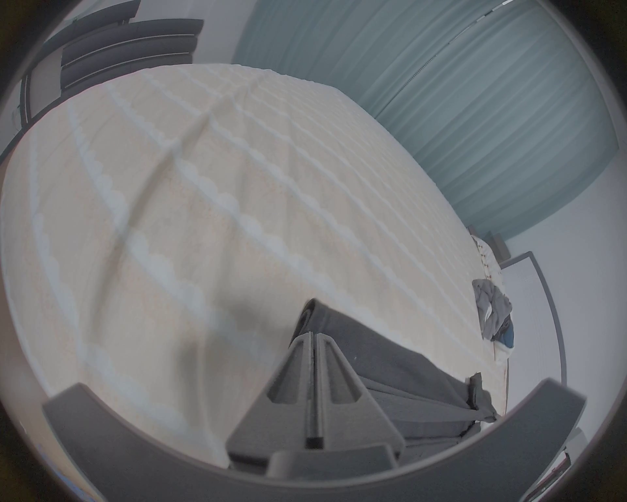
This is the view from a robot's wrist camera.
Prompt: closer to camera: point column 282, row 254 or point column 421, row 141?
Response: point column 282, row 254

Prompt: How far away from the viewer does point column 328, row 236 sit (centimetres)?
Response: 18.9 centimetres

Prompt: Which is farther from the spot the photo was taken from, point column 305, row 247 or point column 355, row 262?
Response: point column 355, row 262

